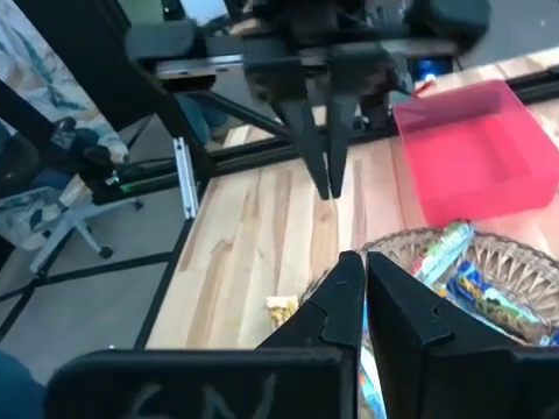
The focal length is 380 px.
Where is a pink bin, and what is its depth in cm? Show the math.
Location: (488, 162)
Endpoints: (411, 169), (548, 136)
Apparent size = sqrt((548 - 411)^2 + (169 - 136)^2) = 141 px
Physical size: about 20.3 cm
Distance from the camera = focal length * physical size / apparent size = 380 * 20.3 / 141 = 54.7 cm
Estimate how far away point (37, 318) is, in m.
1.88
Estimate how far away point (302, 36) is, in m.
0.20
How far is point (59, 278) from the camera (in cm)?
206.0
